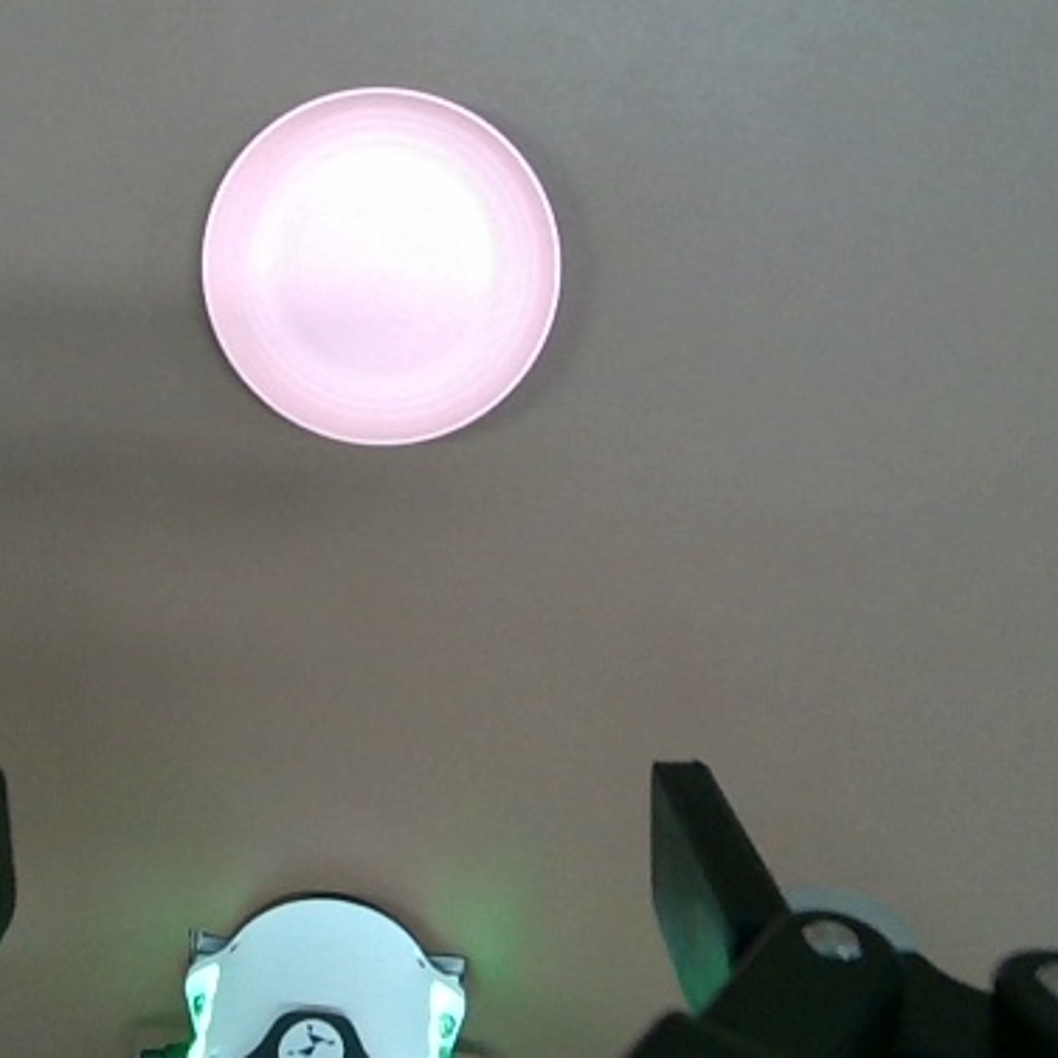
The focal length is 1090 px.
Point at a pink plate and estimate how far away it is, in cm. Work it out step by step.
Location: (381, 240)
Endpoints: (381, 88), (381, 443)
Size in pixels = 443 - 88 = 355 px
Actual size ~ 19.5 cm
Distance = focal length * actual size / size in pixels = 1090 * 19.5 / 355 = 59.9 cm
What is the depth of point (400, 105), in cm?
58.1
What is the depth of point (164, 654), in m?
0.676
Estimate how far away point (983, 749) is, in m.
0.673
